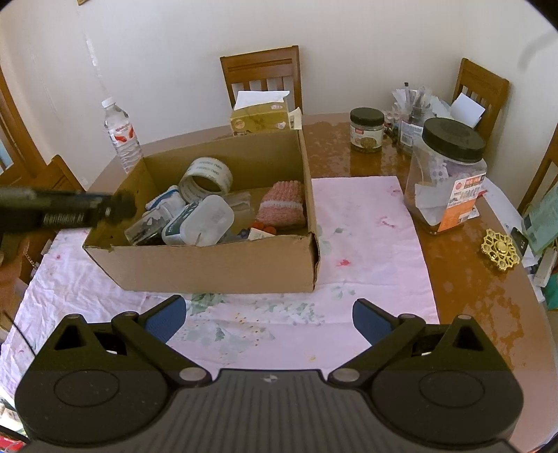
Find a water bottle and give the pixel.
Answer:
(122, 134)

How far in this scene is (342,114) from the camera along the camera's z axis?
638mm

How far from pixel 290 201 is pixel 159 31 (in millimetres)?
1282

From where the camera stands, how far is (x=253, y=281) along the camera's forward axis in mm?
290

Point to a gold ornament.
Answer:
(500, 249)

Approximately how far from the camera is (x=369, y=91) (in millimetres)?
1118

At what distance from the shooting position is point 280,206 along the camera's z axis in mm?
367

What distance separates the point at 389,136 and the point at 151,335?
2.009 ft

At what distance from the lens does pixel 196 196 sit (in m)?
0.445

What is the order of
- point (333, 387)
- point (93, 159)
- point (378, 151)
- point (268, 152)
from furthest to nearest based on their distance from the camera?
1. point (93, 159)
2. point (378, 151)
3. point (268, 152)
4. point (333, 387)

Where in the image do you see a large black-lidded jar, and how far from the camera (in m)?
(446,174), 0.261 m

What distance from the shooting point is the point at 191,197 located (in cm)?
43.5

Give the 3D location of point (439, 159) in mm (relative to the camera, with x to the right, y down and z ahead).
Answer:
(210, -99, 262)

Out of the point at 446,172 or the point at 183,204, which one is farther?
the point at 183,204

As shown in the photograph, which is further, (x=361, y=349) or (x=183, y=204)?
(x=183, y=204)

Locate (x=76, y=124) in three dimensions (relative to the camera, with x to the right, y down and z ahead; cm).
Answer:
(-132.3, -78.5, 129.0)

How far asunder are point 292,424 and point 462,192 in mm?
351

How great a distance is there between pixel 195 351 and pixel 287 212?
8.62 inches

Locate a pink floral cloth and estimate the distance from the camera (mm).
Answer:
[366, 223], 362 mm

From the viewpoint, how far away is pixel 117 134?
0.493 meters

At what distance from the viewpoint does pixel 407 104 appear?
0.405 meters

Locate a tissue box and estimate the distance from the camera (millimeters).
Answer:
(260,118), 532 millimeters

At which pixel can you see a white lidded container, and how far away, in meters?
(199, 223), 0.259 meters
